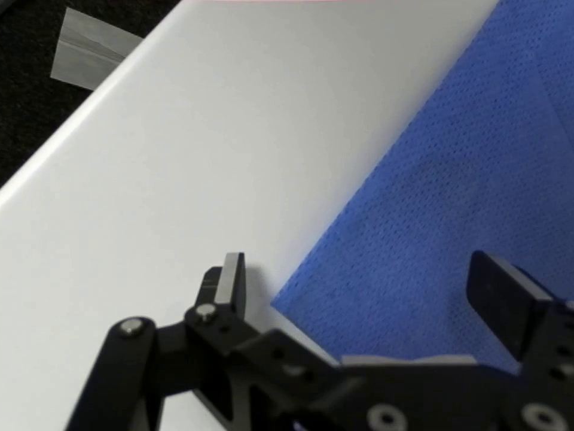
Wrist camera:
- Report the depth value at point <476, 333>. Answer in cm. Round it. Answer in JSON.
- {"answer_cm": 24}
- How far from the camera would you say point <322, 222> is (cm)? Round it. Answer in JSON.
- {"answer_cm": 18}
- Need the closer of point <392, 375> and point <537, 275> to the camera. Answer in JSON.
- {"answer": "point <392, 375>"}
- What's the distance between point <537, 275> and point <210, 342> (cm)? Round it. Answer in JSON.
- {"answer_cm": 23}
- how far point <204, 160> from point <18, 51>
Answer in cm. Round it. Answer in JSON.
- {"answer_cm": 94}
